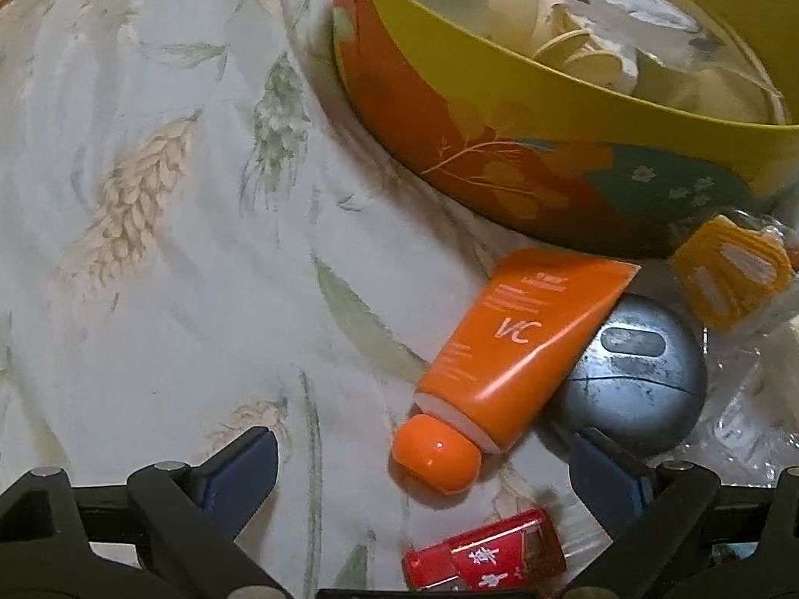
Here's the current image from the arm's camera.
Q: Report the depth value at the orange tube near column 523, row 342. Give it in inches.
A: 7.2 inches
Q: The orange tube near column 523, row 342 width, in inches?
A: 1.5 inches
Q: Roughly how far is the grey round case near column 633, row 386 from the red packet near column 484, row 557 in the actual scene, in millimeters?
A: 77 millimeters
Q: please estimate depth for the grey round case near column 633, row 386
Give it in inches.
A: 7.4 inches
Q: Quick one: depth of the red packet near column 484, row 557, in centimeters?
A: 16.7 centimeters
